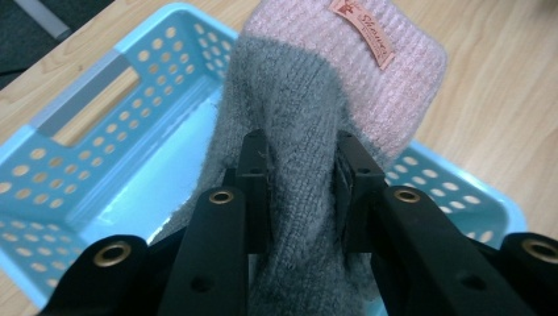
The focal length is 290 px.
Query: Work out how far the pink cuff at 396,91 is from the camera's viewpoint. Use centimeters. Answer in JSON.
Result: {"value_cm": 12.1}
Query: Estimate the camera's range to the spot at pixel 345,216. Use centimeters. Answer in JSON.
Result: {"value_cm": 8.6}
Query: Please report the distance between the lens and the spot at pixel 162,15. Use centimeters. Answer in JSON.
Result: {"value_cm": 22.1}
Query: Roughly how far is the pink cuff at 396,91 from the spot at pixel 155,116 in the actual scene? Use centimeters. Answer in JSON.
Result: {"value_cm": 22.9}
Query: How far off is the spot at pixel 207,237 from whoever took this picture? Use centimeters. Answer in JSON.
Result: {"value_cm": 6.1}
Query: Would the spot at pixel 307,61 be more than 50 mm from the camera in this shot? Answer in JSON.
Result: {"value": true}
